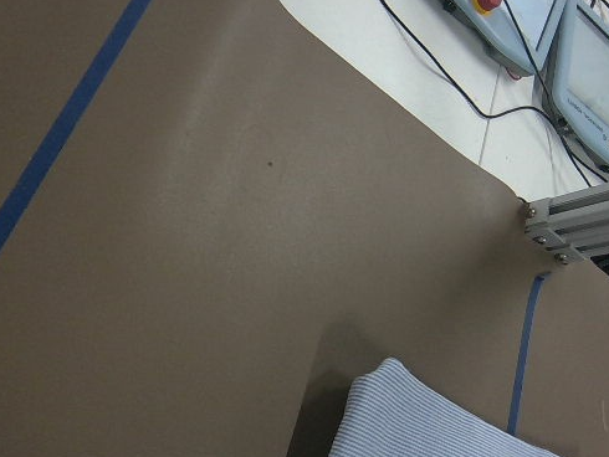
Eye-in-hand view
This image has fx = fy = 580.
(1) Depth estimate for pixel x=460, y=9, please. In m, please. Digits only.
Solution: 0.701
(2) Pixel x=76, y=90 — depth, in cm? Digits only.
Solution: 32.2
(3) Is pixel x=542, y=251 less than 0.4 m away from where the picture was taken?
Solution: no
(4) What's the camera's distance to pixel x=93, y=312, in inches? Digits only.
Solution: 11.9
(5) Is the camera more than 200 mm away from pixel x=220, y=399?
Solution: yes
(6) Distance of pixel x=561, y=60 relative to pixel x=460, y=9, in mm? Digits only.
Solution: 186
